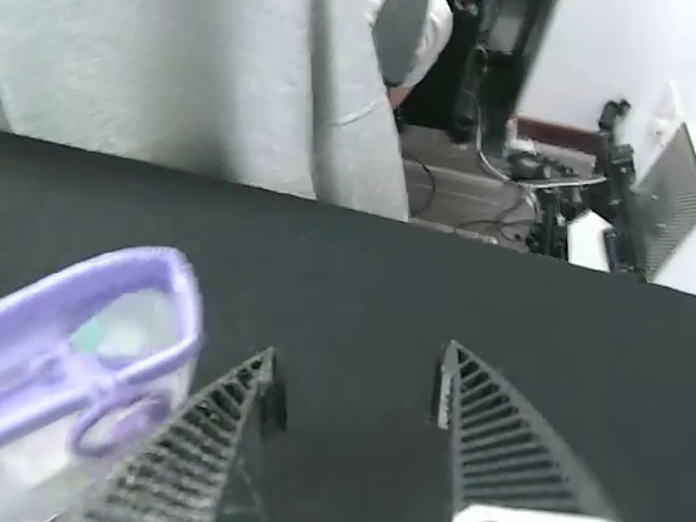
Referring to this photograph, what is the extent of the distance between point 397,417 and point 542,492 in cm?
24.8

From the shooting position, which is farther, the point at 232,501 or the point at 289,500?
the point at 289,500

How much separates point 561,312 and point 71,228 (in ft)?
1.157

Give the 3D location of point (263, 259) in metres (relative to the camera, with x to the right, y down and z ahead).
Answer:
(-0.061, -0.001, 0.406)

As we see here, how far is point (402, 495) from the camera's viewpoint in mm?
306

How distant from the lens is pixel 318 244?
41.8 cm

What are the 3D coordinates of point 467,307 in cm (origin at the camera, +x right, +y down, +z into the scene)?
(8.1, 3.2, 38.9)

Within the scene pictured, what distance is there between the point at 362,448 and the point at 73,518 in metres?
0.250

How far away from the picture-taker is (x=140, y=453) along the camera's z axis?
0.099m

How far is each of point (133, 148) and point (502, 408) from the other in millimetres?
424

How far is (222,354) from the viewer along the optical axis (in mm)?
354

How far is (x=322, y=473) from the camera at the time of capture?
1.019 feet

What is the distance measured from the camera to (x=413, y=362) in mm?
359

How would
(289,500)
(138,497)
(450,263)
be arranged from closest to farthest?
1. (138,497)
2. (289,500)
3. (450,263)

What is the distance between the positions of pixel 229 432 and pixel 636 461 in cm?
30.1

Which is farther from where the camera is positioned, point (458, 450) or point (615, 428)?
point (615, 428)

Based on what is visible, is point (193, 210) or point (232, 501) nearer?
point (232, 501)

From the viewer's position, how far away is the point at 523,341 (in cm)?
37.4

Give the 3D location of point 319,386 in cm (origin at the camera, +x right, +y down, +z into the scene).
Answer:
(-1.7, 7.6, 34.5)

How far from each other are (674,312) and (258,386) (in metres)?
0.370

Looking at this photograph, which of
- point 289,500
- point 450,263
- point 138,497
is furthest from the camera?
point 450,263

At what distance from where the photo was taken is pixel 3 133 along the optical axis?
474 mm

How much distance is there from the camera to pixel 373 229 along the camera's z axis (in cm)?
43.1
